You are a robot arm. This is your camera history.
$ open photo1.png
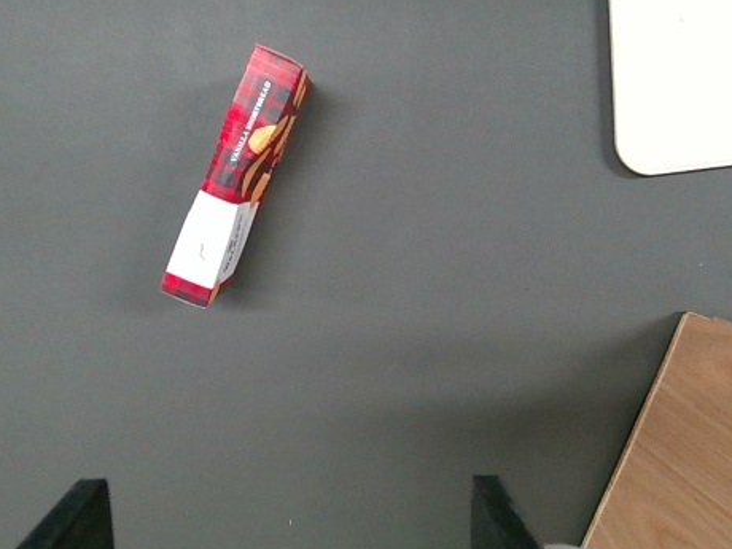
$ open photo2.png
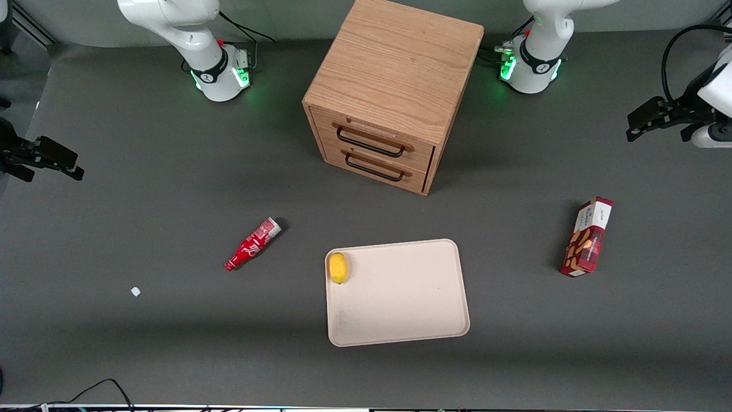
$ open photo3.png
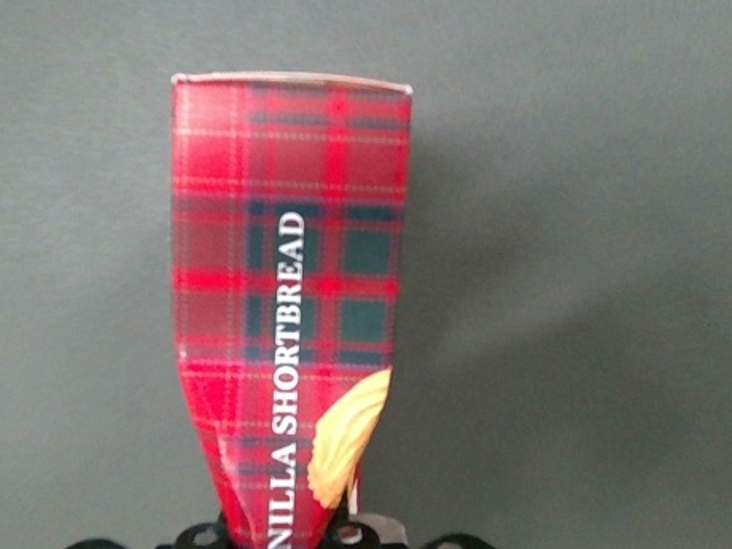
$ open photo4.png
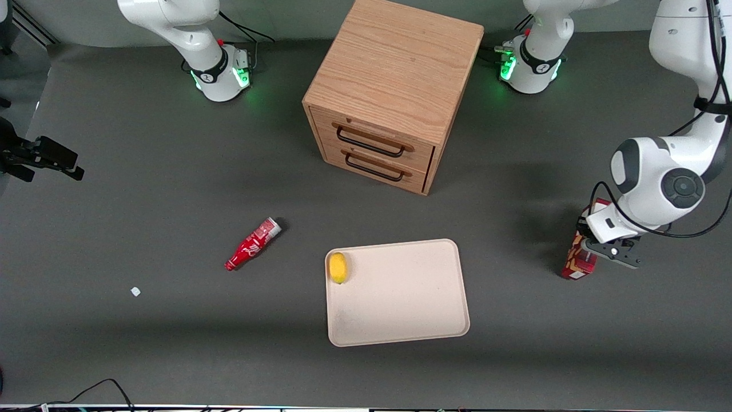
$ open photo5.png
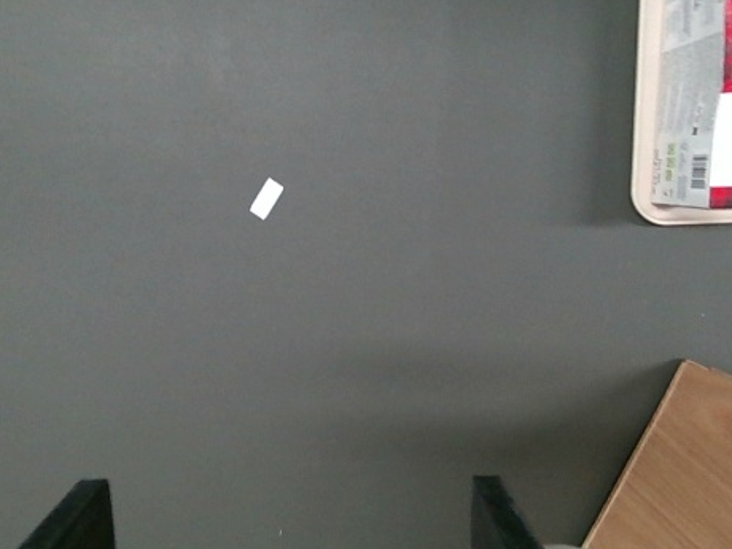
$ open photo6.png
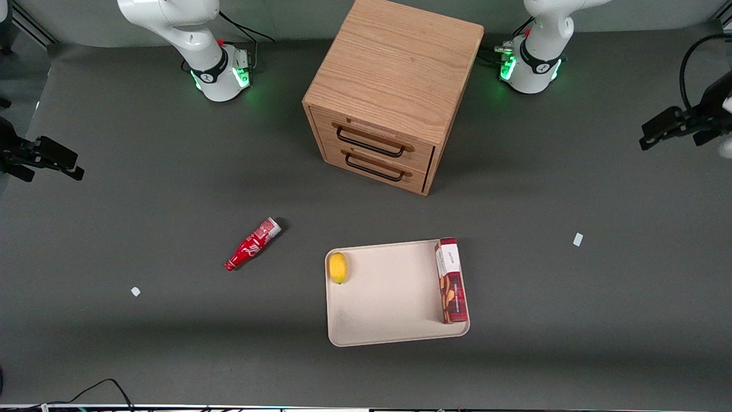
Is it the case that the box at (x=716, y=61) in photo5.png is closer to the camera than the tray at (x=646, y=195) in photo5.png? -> yes
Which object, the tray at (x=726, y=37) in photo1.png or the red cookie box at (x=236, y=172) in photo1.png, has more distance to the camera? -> The tray is further away.
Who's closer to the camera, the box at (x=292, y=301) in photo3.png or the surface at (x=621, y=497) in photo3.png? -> The box at (x=292, y=301) in photo3.png is in front.
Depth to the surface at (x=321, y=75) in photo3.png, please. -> About 21.9cm from the camera.
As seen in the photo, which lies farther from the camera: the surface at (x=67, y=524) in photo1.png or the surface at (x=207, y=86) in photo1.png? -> The surface at (x=207, y=86) in photo1.png is farther.
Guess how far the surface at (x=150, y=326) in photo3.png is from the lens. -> The surface at (x=150, y=326) in photo3.png sits about 23.2cm away.
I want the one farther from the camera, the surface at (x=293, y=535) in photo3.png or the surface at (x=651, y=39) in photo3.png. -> Farther: the surface at (x=651, y=39) in photo3.png
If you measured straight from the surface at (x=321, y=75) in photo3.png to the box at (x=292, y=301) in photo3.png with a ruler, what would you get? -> It comes to 14.0cm.
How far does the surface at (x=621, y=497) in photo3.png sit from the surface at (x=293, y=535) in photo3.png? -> Around 18.2cm.
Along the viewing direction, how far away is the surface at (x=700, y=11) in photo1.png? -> I'd say 57.2cm.
